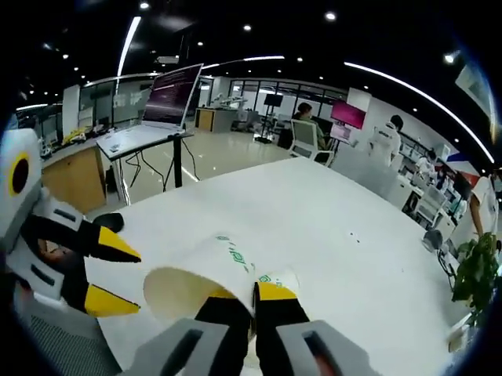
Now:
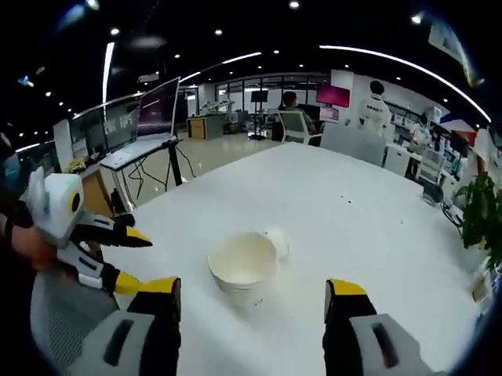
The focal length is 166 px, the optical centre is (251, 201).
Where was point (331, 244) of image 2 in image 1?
[336, 288]
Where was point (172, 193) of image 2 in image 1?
[170, 194]
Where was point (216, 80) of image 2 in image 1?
[233, 75]
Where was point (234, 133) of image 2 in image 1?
[240, 131]
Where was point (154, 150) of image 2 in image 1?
[157, 142]
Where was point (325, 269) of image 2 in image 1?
[328, 315]
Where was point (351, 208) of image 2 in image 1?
[358, 247]
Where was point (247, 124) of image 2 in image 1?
[255, 125]
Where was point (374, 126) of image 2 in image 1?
[382, 152]
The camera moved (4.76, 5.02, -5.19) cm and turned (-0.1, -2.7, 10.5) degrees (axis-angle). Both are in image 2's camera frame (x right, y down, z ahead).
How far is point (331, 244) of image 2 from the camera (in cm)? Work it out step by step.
Same point in image 1: (336, 288)
Lens distortion: too large to triangulate
Depth: about 31.8 cm
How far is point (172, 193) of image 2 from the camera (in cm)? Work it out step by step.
Same point in image 1: (170, 194)
Lens distortion: too large to triangulate
Depth: about 51.0 cm
